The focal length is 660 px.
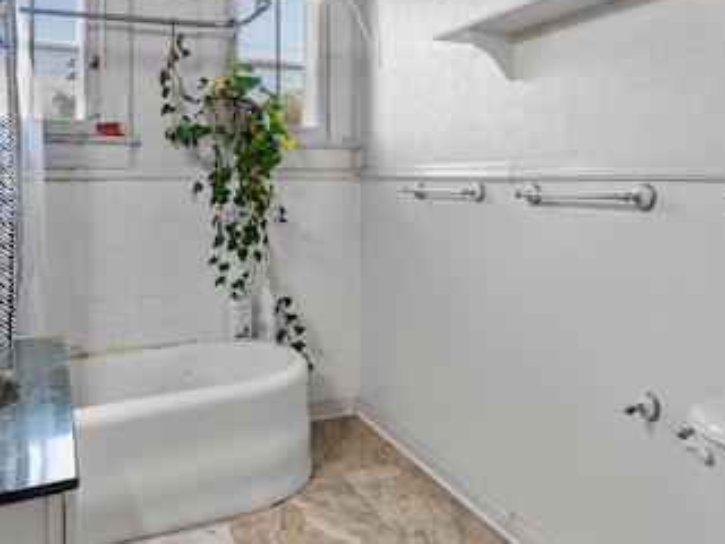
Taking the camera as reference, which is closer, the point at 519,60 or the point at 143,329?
the point at 519,60

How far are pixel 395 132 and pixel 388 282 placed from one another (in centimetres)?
66

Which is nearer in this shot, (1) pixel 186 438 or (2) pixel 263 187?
(1) pixel 186 438

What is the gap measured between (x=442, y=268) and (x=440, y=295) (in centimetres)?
11

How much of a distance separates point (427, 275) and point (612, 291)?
0.99 meters

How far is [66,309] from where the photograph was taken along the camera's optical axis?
274 cm

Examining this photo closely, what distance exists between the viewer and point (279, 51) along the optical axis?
305 cm

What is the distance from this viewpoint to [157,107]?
9.13 ft

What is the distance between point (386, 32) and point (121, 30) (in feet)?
3.74

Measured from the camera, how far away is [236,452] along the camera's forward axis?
241 cm

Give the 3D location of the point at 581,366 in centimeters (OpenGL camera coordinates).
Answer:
(61, -25, -190)

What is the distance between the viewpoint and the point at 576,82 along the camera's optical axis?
1.83 meters

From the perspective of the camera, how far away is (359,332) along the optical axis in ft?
10.8

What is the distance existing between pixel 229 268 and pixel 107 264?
20.4 inches

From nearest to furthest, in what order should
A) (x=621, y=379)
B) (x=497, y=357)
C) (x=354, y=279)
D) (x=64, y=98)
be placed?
(x=621, y=379) < (x=497, y=357) < (x=64, y=98) < (x=354, y=279)

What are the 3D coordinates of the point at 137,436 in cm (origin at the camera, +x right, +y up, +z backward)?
(-73, -52, -223)

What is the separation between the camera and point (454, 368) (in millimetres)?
2522

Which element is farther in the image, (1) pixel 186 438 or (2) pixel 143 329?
(2) pixel 143 329

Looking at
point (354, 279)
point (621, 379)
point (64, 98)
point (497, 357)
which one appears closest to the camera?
point (621, 379)

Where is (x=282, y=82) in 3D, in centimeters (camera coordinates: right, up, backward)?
(-38, 90, -307)

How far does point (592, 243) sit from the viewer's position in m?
1.81

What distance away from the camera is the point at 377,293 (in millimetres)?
3101

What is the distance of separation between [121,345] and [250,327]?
54 centimetres
